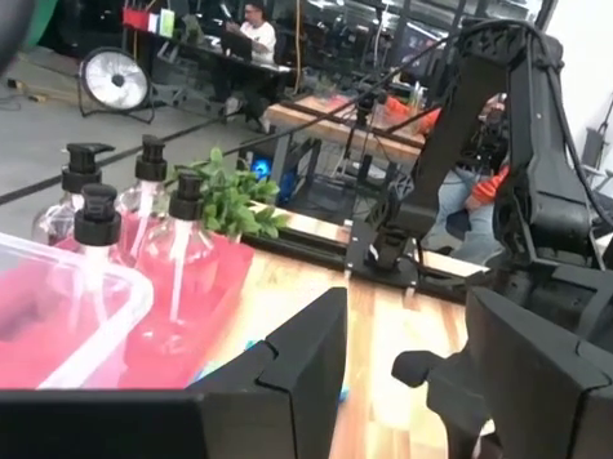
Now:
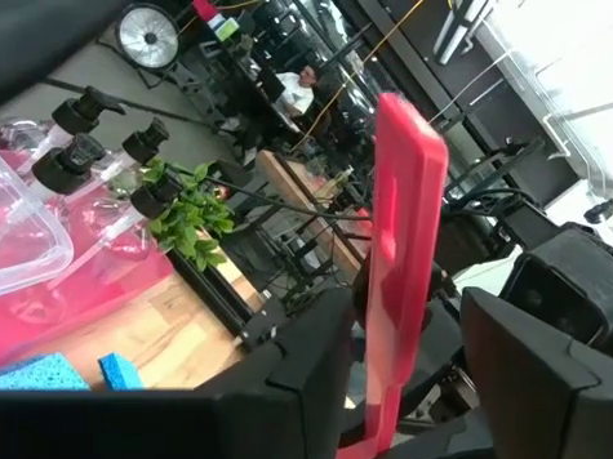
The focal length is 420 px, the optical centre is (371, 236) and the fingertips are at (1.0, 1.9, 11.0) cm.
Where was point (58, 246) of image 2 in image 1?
[135, 286]
